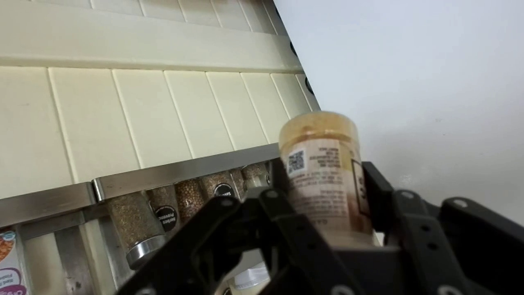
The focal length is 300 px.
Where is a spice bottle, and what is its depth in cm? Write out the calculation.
Position in the image: (319, 148)
Endpoints: (291, 186), (363, 175)
Size in pixels = sqrt((363 - 291)^2 + (186 - 175)^2) = 73 px
Physical size: about 3.6 cm
Distance from the camera = focal length * physical size / size in pixels = 300 * 3.6 / 73 = 14.8 cm
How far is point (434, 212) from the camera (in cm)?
12.1
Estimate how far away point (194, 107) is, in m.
0.548
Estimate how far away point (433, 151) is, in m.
0.552
